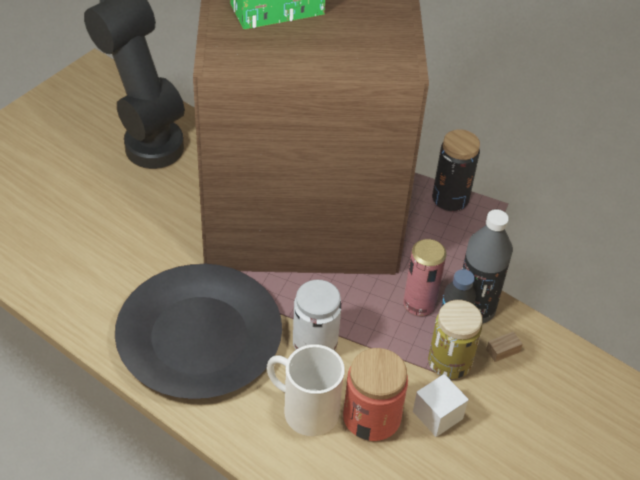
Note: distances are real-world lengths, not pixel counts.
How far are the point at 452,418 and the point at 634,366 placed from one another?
1214 mm

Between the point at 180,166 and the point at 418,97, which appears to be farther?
the point at 180,166

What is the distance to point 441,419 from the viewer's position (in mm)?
1533

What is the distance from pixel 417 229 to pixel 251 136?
1.399 feet

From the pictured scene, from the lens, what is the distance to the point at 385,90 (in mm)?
1461

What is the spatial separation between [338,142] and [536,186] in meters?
1.596

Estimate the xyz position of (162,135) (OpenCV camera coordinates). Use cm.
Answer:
(-27.7, -18.4, 187.5)

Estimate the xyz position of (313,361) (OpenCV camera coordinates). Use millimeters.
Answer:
(-9, 177, 1551)

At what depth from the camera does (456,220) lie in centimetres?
184.9

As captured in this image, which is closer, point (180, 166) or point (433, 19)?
point (180, 166)

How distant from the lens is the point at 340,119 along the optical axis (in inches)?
59.06

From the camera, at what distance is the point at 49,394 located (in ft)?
8.186

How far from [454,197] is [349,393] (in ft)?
1.557

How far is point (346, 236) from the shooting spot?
1689 mm

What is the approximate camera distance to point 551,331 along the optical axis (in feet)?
5.589

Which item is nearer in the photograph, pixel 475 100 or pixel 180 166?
pixel 180 166

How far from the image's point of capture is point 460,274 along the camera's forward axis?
62.99 inches
